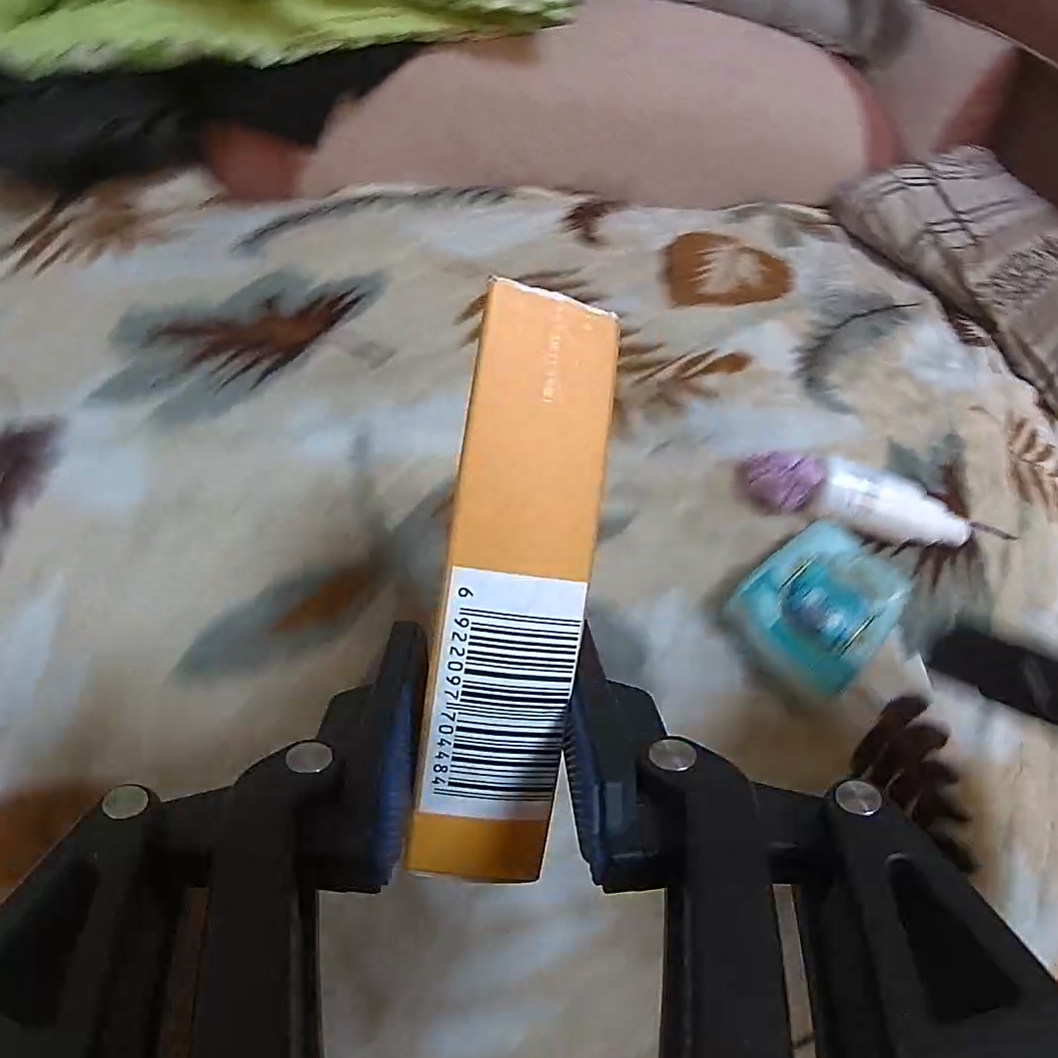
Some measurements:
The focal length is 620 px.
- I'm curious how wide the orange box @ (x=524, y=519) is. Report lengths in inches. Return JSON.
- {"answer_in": 0.9}
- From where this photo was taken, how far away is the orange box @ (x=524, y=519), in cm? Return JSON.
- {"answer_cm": 9.6}
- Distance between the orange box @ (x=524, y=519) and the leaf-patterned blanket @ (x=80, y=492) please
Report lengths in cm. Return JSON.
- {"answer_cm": 20.5}
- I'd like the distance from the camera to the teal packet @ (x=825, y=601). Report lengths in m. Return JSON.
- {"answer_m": 0.206}
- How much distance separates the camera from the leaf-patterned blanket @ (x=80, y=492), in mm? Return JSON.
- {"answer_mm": 208}
